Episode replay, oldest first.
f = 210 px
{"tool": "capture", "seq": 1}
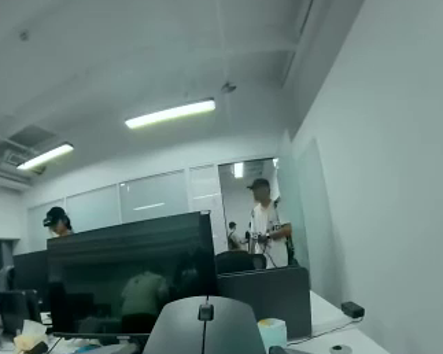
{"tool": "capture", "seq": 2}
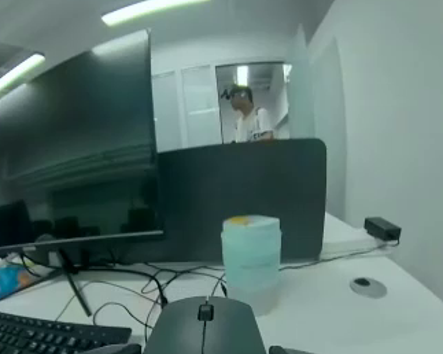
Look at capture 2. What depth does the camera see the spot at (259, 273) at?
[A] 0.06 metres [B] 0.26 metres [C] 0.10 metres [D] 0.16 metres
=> B
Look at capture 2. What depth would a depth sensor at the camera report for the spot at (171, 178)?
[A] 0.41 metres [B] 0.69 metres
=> A
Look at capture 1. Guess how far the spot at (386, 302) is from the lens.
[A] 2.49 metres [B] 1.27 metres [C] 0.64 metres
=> B
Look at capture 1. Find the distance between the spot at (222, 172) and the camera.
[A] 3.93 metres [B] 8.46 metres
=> A
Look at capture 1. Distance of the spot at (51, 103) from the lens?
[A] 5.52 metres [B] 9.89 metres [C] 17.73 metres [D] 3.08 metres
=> D
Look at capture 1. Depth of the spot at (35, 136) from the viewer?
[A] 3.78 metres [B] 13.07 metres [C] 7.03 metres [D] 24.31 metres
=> A
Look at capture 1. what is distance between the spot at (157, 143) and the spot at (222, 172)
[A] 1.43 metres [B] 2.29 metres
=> A
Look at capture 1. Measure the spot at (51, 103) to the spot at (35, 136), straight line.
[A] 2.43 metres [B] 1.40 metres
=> B
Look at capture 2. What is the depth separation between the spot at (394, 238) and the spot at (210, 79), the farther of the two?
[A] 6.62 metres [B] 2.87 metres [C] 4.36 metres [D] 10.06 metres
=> B
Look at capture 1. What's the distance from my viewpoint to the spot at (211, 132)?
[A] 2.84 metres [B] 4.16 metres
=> B
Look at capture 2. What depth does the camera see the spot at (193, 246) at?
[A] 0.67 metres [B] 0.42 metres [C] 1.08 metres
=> B
